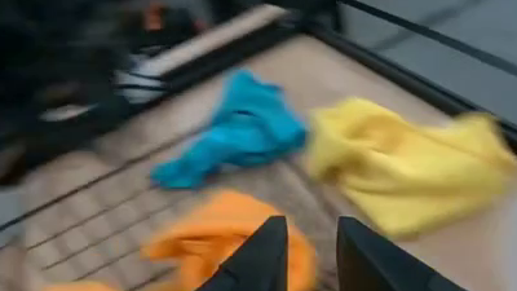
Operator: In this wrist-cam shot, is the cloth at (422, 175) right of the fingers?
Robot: Yes.
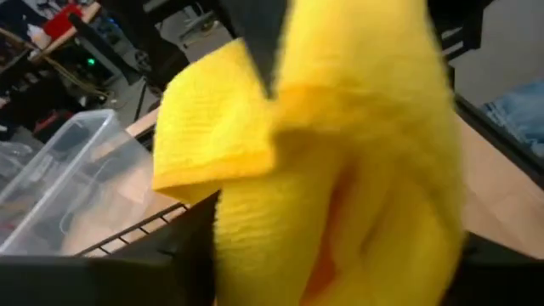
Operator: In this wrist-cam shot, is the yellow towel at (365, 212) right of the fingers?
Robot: Yes.
